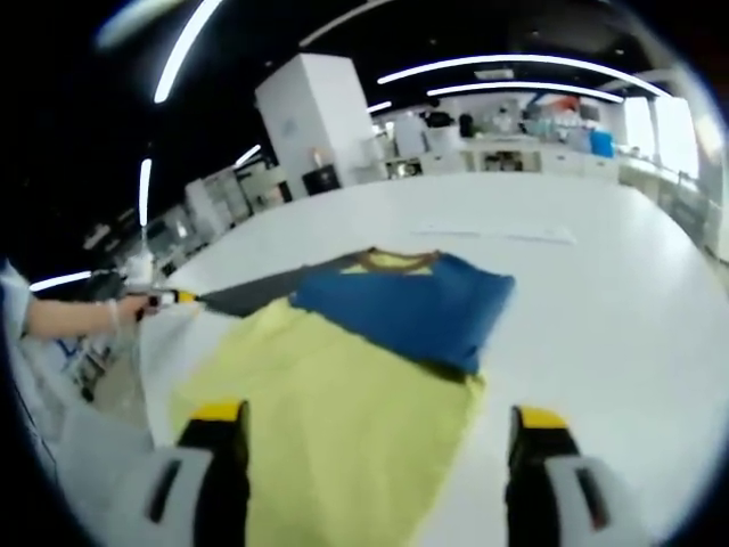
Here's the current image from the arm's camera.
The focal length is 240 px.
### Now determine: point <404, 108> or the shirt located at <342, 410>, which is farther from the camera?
point <404, 108>

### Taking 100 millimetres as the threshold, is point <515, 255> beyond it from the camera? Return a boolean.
true

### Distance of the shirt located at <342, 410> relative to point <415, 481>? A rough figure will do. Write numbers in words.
eighty-eight millimetres

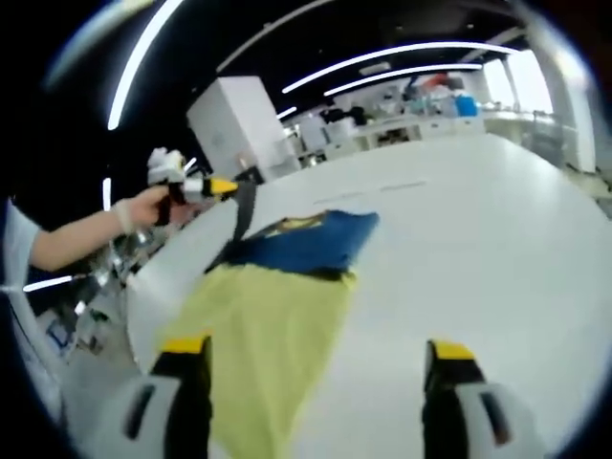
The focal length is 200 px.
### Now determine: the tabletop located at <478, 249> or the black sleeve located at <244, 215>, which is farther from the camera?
the black sleeve

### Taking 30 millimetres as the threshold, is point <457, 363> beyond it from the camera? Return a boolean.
true

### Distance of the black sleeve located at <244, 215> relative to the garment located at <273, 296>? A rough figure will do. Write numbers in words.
one hundred sixty-one millimetres

